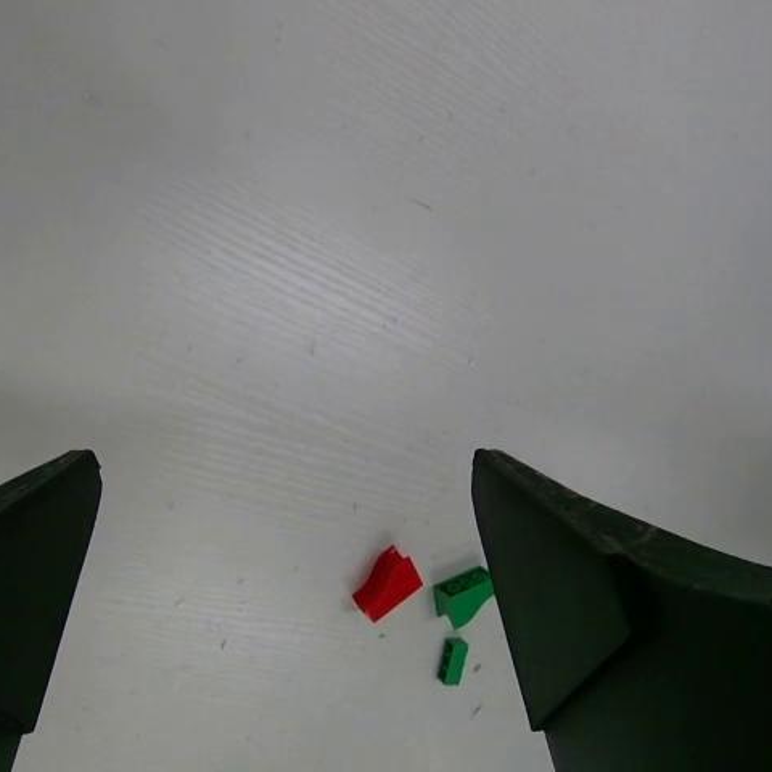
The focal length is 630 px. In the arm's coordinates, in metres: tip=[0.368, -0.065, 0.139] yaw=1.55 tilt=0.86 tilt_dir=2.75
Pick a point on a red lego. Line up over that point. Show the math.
Red lego: pixel (394, 579)
Going straight down, the gripper lands at: (174, 405)
Gap right in the image ≈ 0.102 m
Gap up in the image ≈ -0.090 m
Image right, in the arm's axes = (cos(yaw), sin(yaw)) = (cos(1.55), sin(1.55)) = (0.021, 1.000)
Image up, in the arm's axes = (-sin(yaw), cos(yaw)) = (-1.000, 0.021)
Move = gap right · image right + gap up · image up = 0.102 · (0.021, 1.000) + (-0.090) · (-1.000, 0.021) = (0.092, 0.100) m
New position = tip + move = (0.368, -0.065) + (0.092, 0.100) = (0.460, 0.035) m
Length of the move = √(0.092² + 0.100²) = 0.136 m
Lined up to begin with (within 0.02 m)? 0.136 ≥ 0.02, so no
